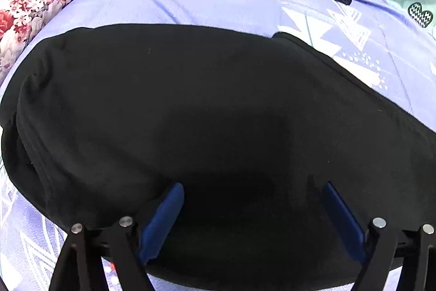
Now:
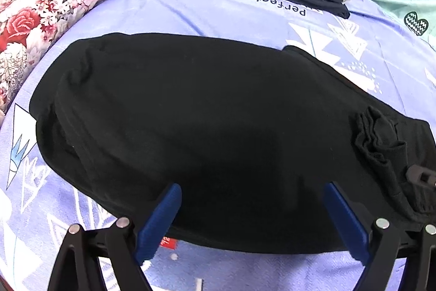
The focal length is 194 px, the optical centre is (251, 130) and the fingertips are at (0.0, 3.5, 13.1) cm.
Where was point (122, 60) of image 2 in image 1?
[81, 58]
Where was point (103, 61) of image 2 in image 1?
[62, 61]
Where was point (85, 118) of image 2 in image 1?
[42, 129]
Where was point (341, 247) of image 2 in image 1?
[334, 282]
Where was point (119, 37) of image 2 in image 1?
[82, 31]
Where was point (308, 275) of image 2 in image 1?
out of view
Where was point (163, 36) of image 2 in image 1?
[132, 26]
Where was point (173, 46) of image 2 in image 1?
[143, 37]
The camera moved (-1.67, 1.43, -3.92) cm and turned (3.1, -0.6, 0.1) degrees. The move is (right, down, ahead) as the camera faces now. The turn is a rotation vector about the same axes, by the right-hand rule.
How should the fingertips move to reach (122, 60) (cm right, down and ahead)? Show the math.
Same point in image 1: (81, 58)
Lens distortion: too large to triangulate
Depth ≈ 15.2 cm
Right of the camera ≈ -12.9 cm
Down from the camera ≈ -6.9 cm
From the fingertips = (right, down, depth) - fingertips = (-12.9, -6.9, 15.2) - (0.0, 3.5, 13.1) = (-12.9, -10.4, 2.1) cm
Is that point where the fingertips would close? no
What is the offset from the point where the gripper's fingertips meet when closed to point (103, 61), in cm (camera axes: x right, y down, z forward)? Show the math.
Same point in image 1: (62, 61)
Lens distortion: too large to triangulate
Depth ≈ 14.3 cm
Right of the camera ≈ -14.7 cm
Down from the camera ≈ -6.8 cm
From the fingertips = (right, down, depth) - fingertips = (-14.7, -6.8, 14.3) - (0.0, 3.5, 13.1) = (-14.7, -10.3, 1.2) cm
Is that point where the fingertips would close? no
